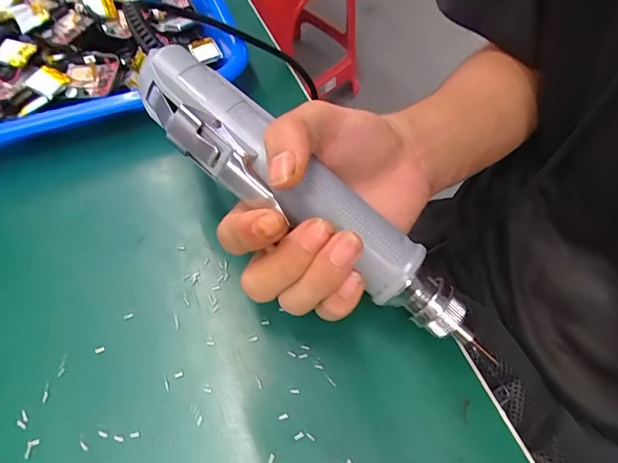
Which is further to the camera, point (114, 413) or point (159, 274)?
point (159, 274)

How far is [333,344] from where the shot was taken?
8.99 inches

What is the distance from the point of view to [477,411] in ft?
0.712

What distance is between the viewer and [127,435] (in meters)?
0.205

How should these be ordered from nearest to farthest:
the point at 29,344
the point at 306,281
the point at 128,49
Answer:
the point at 306,281
the point at 29,344
the point at 128,49

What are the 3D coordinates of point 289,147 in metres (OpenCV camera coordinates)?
(-0.008, -0.035, 0.183)

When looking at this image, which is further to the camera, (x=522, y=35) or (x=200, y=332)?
(x=522, y=35)

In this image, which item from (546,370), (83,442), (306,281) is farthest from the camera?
(546,370)

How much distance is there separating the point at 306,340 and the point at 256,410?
41 mm

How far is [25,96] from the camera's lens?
0.911ft

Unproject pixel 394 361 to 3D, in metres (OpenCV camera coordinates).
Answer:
(0.043, 0.065, 0.222)

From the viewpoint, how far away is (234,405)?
213 millimetres

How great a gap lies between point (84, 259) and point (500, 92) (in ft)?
1.015

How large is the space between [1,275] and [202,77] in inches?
6.30

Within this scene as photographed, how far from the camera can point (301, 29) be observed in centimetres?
134.8

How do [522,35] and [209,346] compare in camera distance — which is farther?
[522,35]

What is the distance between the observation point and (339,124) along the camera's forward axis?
214mm

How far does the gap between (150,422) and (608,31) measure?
33.7 cm

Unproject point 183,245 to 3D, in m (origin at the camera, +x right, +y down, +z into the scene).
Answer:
(-0.073, 0.008, 0.256)

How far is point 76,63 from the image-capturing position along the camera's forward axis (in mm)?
298

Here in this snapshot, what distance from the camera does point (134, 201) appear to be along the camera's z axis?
26.6 centimetres

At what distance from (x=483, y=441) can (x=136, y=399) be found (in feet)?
0.550
